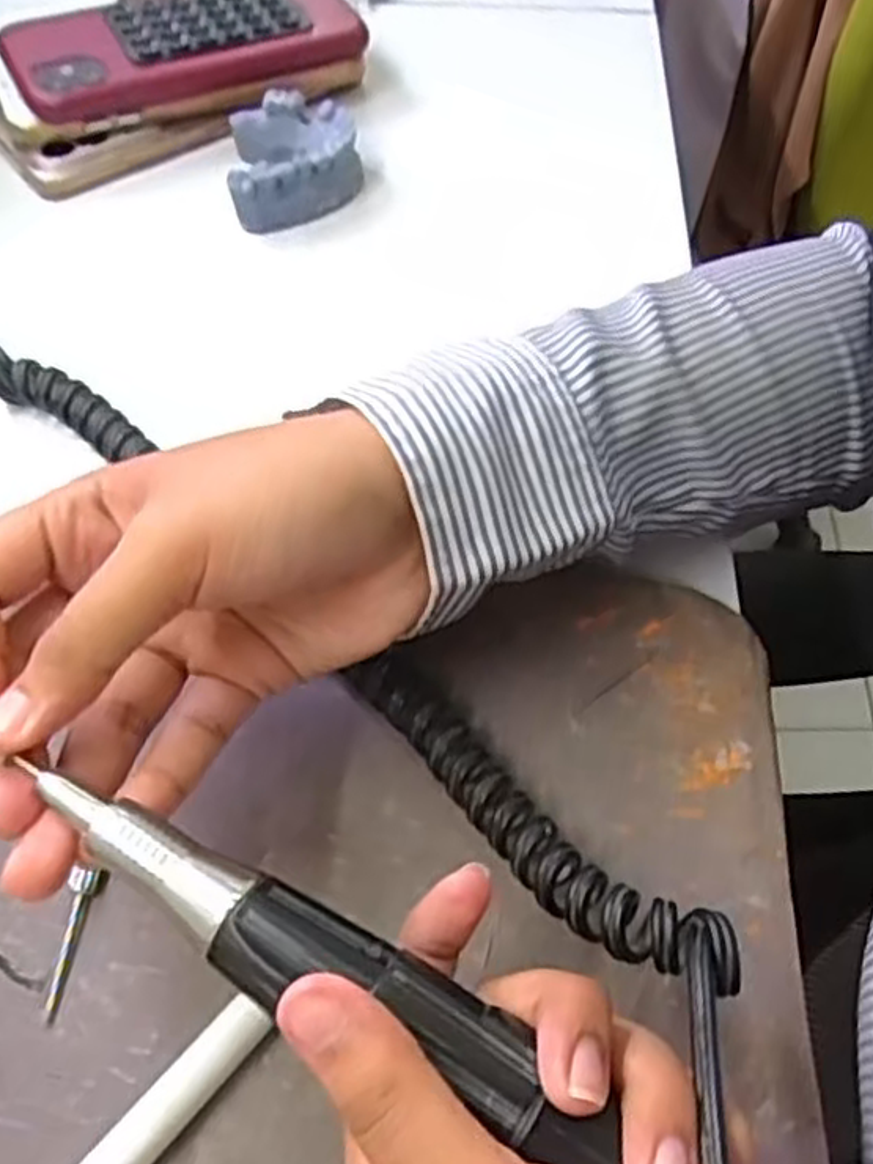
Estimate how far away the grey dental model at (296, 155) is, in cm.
43.8
